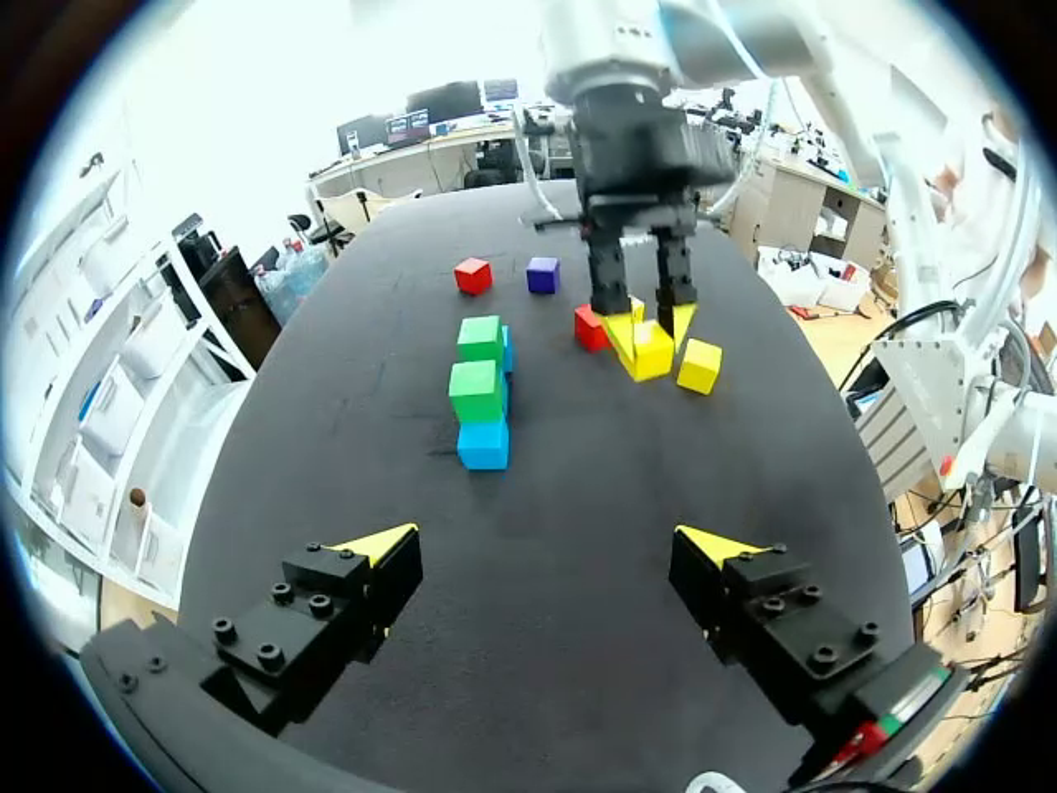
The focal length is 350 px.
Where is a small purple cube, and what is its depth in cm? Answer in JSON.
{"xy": [545, 268], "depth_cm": 35.7}
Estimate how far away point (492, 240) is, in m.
0.480
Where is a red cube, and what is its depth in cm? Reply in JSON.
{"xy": [588, 329], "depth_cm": 30.2}
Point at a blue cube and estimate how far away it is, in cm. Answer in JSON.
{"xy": [483, 438], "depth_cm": 23.0}
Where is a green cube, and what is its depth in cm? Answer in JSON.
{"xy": [474, 387], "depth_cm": 22.0}
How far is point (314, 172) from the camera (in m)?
1.850
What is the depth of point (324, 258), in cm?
164.4
